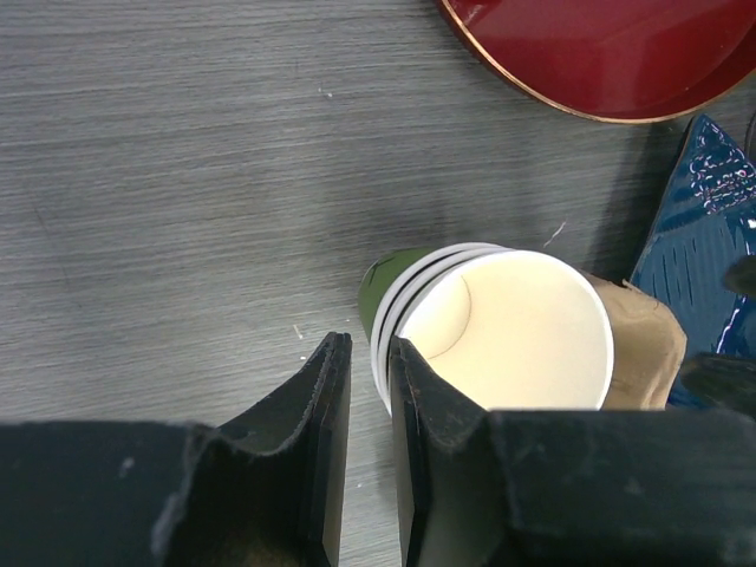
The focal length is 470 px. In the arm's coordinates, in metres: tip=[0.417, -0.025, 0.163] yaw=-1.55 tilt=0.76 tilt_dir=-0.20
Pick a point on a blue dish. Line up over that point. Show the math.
Blue dish: at (704, 225)
Spot straight below the gripper: (323, 284)
Gap right in the picture ≈ 0.262 m
Gap up in the picture ≈ 0.037 m
Picture right, in the arm's axes = (cos(yaw), sin(yaw)) = (cos(-1.55), sin(-1.55)) = (0.021, -1.000)
Picture up, in the arm's axes = (-sin(yaw), cos(yaw)) = (1.000, 0.021)
Move = gap right × picture right + gap up × picture up = 0.262 × (0.021, -1.000) + 0.037 × (1.000, 0.021) = (0.043, -0.261) m
New position = tip + move = (0.417, -0.025) + (0.043, -0.261) = (0.460, -0.286) m
Distance to move = √(0.043² + (-0.261)²) = 0.265 m
Lined up before moving (within 0.02 m)? 0.265 ≥ 0.02, so no
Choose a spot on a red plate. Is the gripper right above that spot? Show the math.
Red plate: at (605, 59)
Spot straight below the gripper: (323, 284)
Gap right in the picture ≈ 0.185 m
Gap up in the picture ≈ 0.144 m
Picture right, in the arm's axes = (cos(yaw), sin(yaw)) = (cos(-1.55), sin(-1.55)) = (0.021, -1.000)
Picture up, in the arm's axes = (-sin(yaw), cos(yaw)) = (1.000, 0.021)
Move = gap right × picture right + gap up × picture up = 0.185 × (0.021, -1.000) + 0.144 × (1.000, 0.021) = (0.148, -0.182) m
New position = tip + move = (0.417, -0.025) + (0.148, -0.182) = (0.565, -0.207) m
Distance to move = √(0.148² + (-0.182)²) = 0.235 m
Lined up (within 0.02 m)? 0.235 ≥ 0.02, so no
